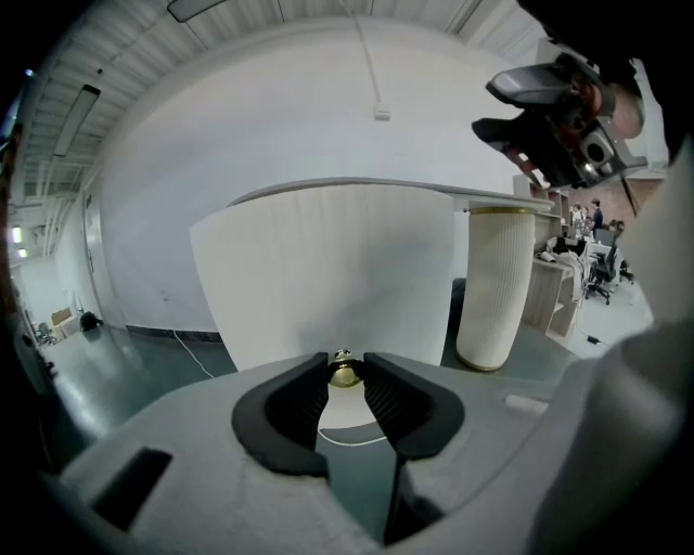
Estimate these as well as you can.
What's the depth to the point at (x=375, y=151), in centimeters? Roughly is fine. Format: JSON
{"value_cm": 77}
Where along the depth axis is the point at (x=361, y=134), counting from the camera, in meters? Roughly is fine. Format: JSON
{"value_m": 0.75}
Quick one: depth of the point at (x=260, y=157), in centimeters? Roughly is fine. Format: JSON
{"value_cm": 74}
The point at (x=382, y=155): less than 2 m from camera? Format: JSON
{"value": true}
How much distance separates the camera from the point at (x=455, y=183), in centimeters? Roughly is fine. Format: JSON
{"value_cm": 84}
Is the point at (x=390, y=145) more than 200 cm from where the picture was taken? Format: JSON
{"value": false}
